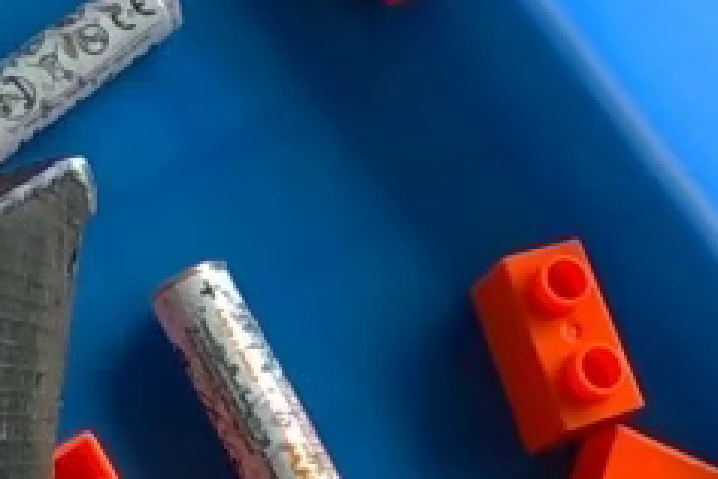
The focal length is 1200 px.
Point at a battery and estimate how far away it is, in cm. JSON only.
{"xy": [265, 428], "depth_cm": 17.7}
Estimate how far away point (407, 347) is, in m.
0.204
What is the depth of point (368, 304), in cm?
20.6
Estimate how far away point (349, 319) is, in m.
0.204
